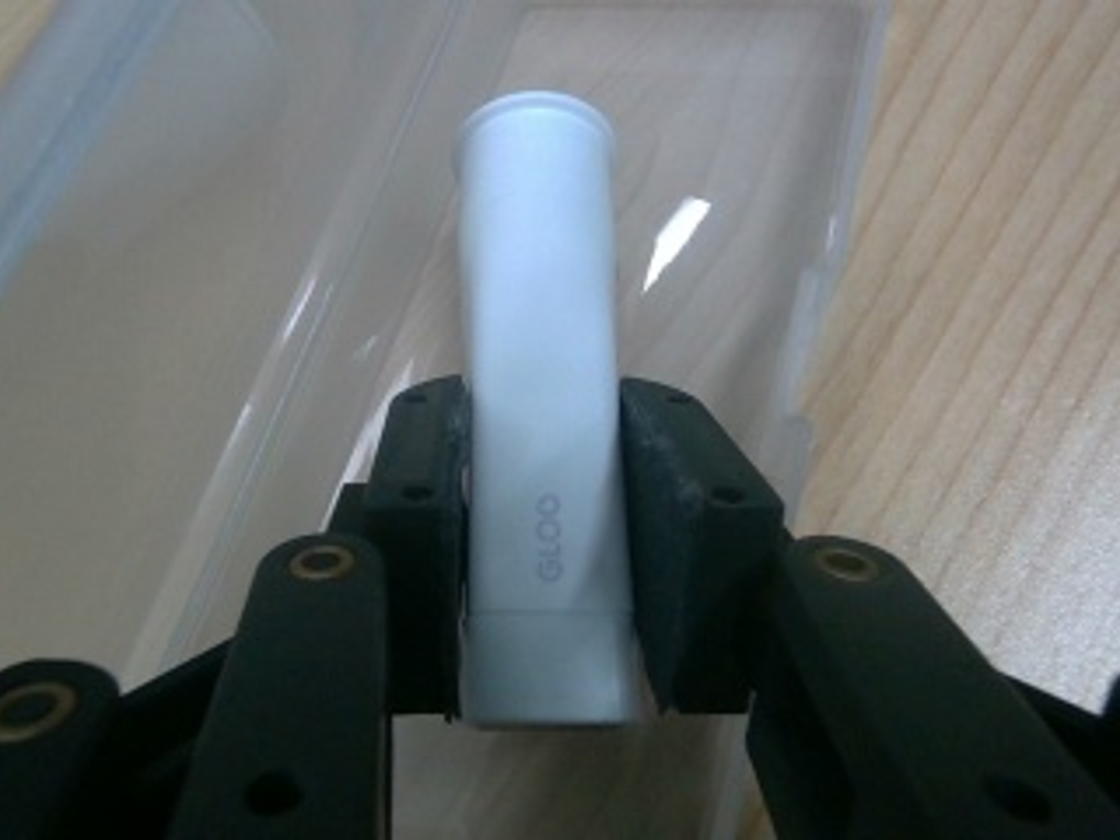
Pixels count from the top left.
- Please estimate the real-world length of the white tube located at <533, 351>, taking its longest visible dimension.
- ~3.2 inches
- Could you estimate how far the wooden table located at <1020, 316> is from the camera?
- ~4.4 inches
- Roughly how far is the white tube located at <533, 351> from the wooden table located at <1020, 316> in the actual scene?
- ~3.0 inches
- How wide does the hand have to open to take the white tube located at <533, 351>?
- ~0.7 inches
